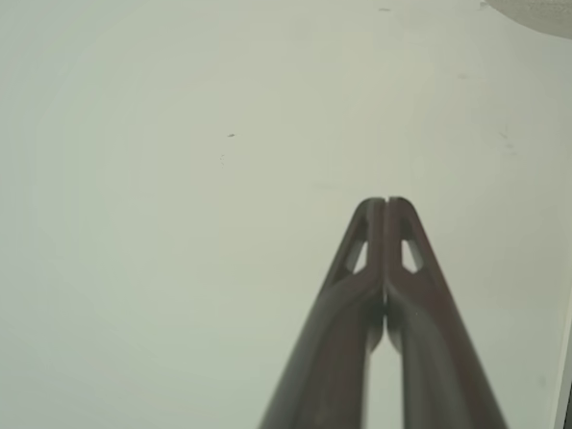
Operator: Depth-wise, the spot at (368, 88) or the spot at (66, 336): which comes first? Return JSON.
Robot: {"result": "spot at (368, 88)"}
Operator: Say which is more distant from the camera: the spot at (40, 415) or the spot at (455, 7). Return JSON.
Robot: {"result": "spot at (40, 415)"}
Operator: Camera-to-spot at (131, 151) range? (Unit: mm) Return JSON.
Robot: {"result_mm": 663}
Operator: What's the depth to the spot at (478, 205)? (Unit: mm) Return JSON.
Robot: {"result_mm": 657}
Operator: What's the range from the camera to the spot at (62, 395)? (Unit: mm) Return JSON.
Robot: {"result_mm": 870}
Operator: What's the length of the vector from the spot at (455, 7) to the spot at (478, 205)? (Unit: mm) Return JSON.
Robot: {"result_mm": 283}
